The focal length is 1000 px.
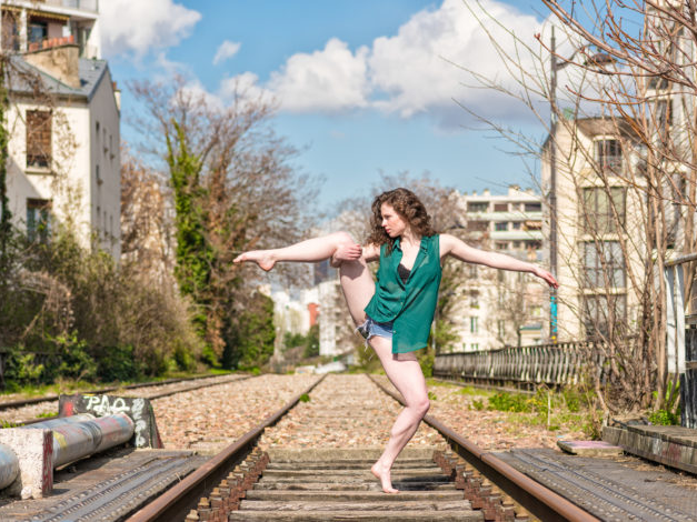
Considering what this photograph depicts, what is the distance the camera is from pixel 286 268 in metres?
54.1

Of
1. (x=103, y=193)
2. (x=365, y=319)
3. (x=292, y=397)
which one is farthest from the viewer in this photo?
(x=103, y=193)

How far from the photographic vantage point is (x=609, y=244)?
10485 mm

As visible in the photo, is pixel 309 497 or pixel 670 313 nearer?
pixel 309 497

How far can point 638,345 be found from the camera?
9882 mm

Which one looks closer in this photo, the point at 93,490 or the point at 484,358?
the point at 93,490

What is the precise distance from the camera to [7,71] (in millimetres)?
26585

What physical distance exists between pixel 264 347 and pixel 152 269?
12.5 meters

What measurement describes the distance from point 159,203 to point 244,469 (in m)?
54.6

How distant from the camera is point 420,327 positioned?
574 centimetres

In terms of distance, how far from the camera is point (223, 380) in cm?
3460

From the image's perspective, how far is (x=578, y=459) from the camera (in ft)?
26.7

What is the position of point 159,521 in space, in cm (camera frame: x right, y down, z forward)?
(-95, 131, 507)

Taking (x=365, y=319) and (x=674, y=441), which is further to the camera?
(x=674, y=441)

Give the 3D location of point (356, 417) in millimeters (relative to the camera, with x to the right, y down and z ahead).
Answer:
(118, 2362, 15180)

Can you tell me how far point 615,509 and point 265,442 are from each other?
575cm

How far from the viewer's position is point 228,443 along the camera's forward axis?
9901 millimetres

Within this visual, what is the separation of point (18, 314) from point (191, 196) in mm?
24327

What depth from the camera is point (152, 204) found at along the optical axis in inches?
2438

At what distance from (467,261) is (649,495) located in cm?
179

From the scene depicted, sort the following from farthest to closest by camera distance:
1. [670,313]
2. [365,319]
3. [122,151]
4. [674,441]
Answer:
[122,151], [670,313], [674,441], [365,319]

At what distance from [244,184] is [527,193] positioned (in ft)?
144

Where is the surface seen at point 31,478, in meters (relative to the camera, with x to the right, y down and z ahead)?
(-1.96, 1.34, 6.23)
